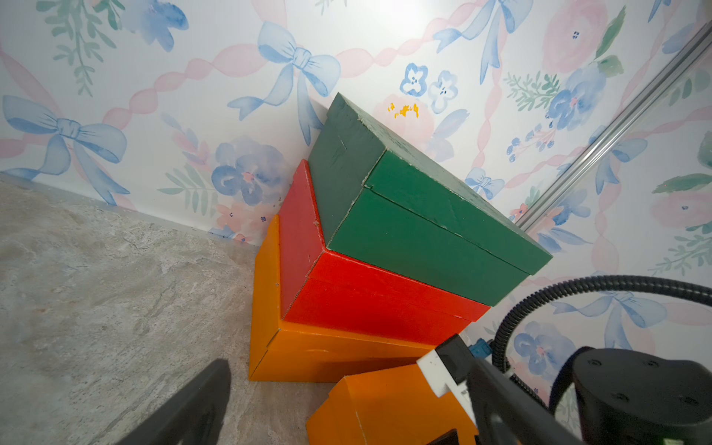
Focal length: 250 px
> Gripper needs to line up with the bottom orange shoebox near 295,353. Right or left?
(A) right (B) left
(B)
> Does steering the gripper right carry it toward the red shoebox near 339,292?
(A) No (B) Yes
(A)
